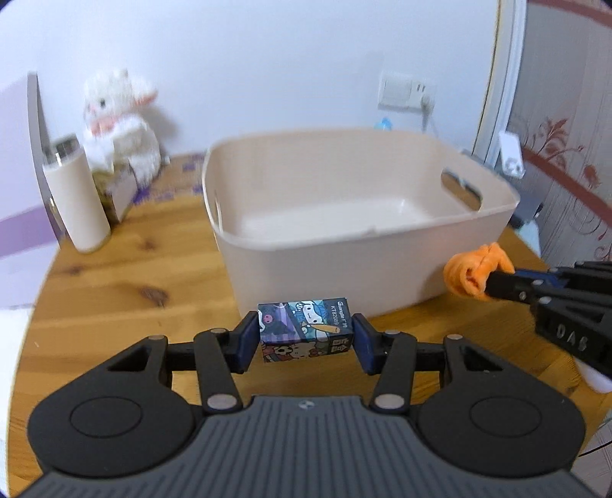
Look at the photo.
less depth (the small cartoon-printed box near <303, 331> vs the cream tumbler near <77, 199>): the small cartoon-printed box
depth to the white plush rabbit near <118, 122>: 37.1 cm
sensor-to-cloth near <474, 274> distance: 16.5 cm
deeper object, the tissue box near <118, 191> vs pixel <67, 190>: the tissue box near <118, 191>
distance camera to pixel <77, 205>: 27.4 cm
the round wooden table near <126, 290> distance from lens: 27.3 cm
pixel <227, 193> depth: 31.7 cm
